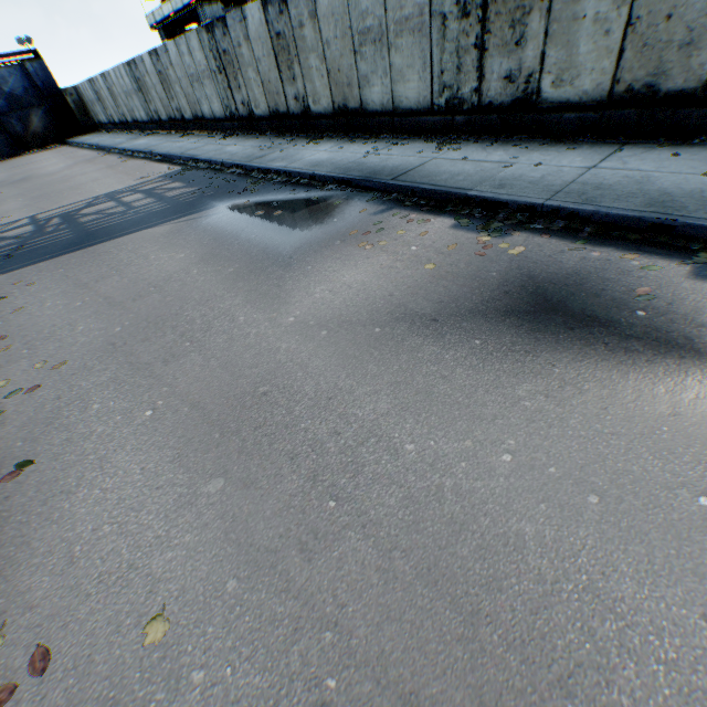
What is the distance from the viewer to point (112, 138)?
24391mm

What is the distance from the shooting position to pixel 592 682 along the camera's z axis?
153 centimetres

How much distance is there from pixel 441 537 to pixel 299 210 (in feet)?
20.8

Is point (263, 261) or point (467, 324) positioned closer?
point (467, 324)

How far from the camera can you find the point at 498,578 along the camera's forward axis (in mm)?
1871

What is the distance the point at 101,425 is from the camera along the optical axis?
3281 millimetres

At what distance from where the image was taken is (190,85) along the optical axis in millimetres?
15961

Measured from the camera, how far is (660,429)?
7.64ft

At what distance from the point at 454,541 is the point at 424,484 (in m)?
0.38

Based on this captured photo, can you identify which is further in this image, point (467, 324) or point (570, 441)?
point (467, 324)

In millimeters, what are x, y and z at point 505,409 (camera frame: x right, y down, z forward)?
(1140, 419, 2652)

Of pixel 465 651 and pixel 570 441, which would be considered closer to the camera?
pixel 465 651

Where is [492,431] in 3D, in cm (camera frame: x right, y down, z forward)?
(99, 56, 253)

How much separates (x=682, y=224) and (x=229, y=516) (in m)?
5.26

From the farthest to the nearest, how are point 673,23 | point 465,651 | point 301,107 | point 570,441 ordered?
point 301,107, point 673,23, point 570,441, point 465,651

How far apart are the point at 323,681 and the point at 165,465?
1.88 metres

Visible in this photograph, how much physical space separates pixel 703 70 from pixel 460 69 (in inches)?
161

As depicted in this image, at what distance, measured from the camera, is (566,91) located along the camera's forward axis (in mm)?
6305

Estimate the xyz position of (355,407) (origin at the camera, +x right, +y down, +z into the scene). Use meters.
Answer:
(0.01, 0.44, 2.92)

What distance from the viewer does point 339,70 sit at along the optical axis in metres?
9.60

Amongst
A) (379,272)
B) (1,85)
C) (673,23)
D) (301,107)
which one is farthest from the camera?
(1,85)

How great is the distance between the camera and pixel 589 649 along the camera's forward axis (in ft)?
5.29

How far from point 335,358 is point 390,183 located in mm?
4536
